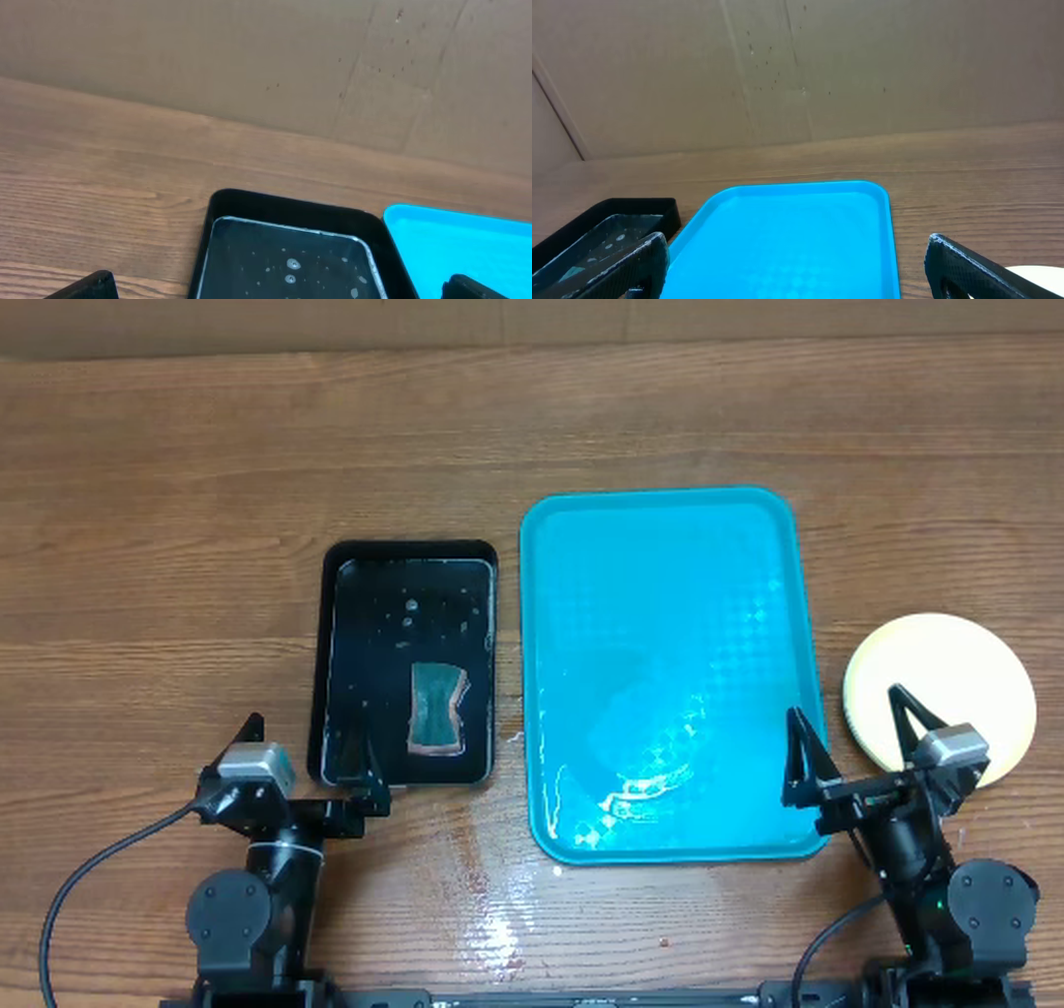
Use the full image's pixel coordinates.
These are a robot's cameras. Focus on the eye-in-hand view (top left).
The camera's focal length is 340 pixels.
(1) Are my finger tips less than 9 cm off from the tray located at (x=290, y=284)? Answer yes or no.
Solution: no
